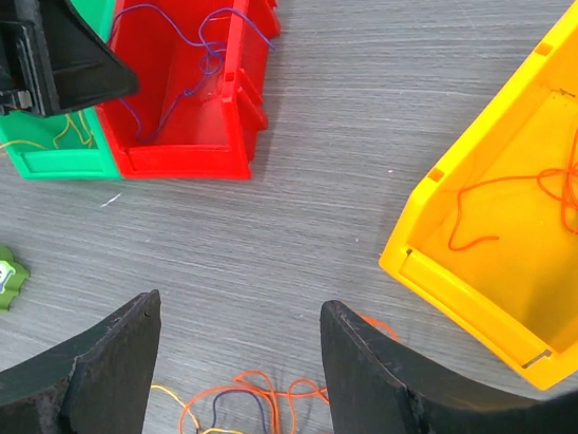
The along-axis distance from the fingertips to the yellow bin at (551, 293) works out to 8.4 cm.
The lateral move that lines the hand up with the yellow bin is 19.7 cm right.
